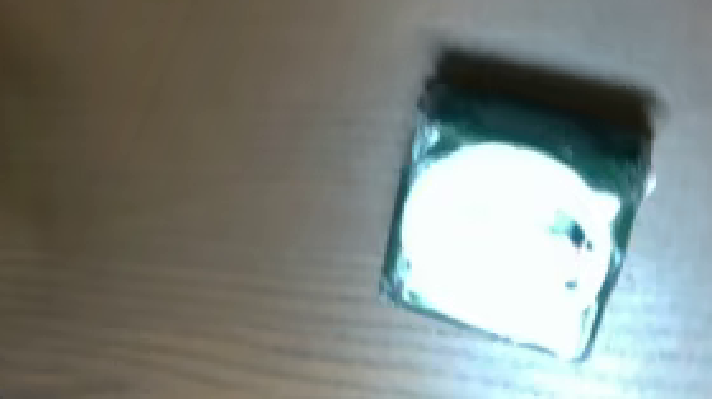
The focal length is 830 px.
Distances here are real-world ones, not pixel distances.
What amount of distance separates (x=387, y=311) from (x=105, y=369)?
0.119m

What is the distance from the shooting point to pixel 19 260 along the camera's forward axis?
1.032ft

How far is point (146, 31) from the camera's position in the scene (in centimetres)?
26.0

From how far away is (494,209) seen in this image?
0.726 ft

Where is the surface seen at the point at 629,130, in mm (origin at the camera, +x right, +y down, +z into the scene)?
(77, -19, 226)

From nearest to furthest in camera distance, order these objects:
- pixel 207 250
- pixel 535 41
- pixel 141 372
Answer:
pixel 535 41
pixel 207 250
pixel 141 372

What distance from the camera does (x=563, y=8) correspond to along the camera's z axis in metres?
0.219

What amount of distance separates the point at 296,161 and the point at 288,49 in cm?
3.6

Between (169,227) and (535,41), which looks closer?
(535,41)

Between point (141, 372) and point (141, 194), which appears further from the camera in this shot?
point (141, 372)

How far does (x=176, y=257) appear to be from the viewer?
0.960 feet

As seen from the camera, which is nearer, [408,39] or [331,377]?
[408,39]

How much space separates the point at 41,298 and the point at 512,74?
0.647ft

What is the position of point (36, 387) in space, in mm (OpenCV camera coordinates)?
(-125, 73, 338)

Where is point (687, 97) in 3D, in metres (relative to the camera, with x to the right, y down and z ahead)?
(0.091, -0.028, 0.218)

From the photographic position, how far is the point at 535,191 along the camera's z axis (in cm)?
21.6

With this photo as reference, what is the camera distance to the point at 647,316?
24.8 centimetres

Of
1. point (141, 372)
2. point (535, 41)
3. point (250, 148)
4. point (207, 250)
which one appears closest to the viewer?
point (535, 41)

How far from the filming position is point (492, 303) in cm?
23.4

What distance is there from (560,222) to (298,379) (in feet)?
0.406

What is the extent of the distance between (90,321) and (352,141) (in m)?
0.131

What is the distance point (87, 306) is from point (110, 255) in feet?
0.085

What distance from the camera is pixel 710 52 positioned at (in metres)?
0.212
